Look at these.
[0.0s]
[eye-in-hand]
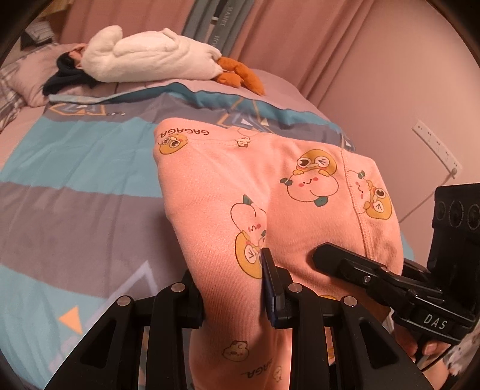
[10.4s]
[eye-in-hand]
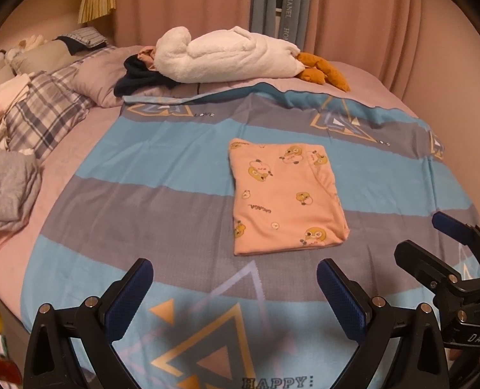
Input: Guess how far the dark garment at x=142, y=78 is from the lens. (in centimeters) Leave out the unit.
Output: 54.1
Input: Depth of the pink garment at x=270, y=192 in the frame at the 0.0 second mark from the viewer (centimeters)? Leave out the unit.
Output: 12.2
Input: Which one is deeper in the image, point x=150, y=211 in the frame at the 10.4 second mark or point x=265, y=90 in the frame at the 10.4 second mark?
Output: point x=265, y=90 in the frame at the 10.4 second mark
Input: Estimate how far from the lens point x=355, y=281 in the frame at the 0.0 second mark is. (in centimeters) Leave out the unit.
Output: 8.4
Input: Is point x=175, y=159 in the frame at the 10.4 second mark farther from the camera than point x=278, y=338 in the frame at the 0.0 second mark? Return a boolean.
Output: true
